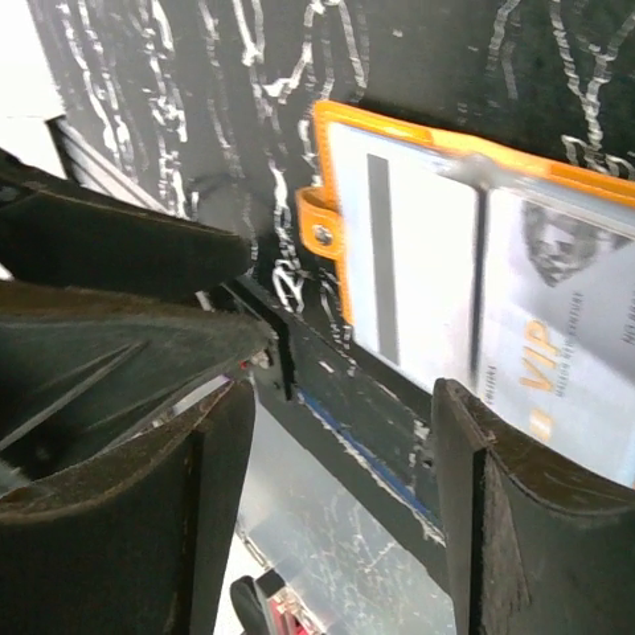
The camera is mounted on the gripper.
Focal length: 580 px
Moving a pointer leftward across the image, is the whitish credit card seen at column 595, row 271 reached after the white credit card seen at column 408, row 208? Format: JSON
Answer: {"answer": "no"}
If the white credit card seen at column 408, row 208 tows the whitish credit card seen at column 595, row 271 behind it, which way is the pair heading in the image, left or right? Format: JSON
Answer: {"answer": "left"}
